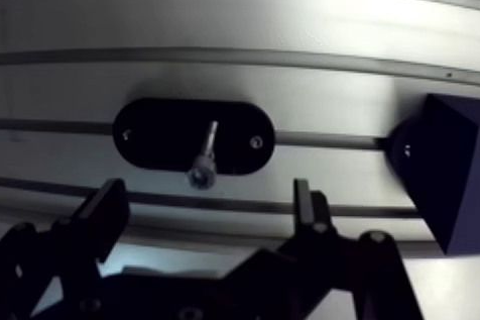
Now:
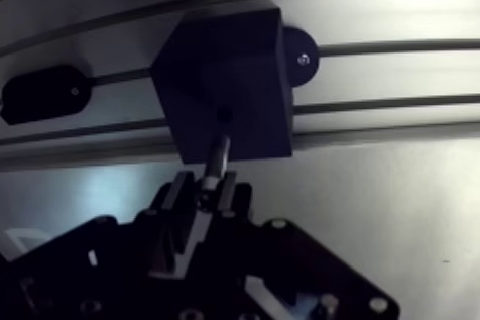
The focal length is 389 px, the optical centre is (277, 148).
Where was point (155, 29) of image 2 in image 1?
[398, 93]
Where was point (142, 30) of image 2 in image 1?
[382, 89]
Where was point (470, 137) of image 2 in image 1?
out of view
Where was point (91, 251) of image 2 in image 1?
on the gripper
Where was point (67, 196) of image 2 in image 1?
hidden
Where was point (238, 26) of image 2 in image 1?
out of view
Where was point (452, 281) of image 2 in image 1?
out of view
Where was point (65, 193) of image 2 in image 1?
hidden
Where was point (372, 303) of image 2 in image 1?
on the gripper
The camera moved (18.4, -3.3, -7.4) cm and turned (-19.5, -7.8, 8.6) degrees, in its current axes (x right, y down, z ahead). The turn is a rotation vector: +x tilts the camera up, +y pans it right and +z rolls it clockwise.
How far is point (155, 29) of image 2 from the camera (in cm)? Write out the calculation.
In image 1: (398, 93)
Lens distortion: too large to triangulate
Estimated depth ~ 26.8 cm
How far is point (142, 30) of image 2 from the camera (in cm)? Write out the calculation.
In image 1: (382, 89)
Lens distortion: too large to triangulate
Estimated depth ~ 26.8 cm
